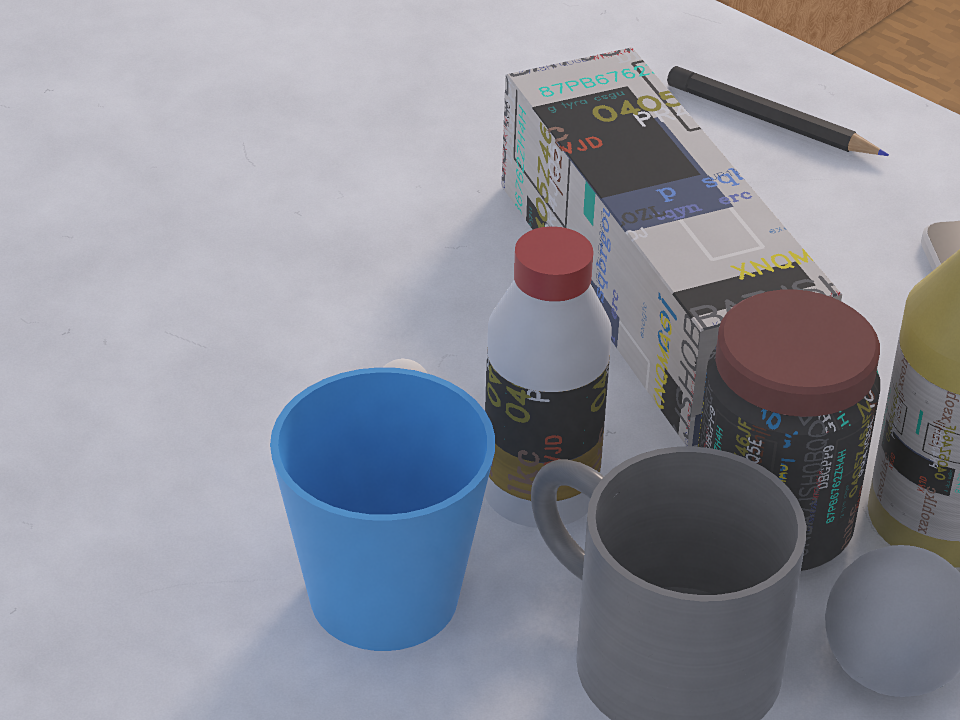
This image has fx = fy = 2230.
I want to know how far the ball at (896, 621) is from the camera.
about 81.2 cm

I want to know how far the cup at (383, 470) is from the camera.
about 88.1 cm

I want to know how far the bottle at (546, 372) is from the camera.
about 85.8 cm

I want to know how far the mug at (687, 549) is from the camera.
about 87.0 cm

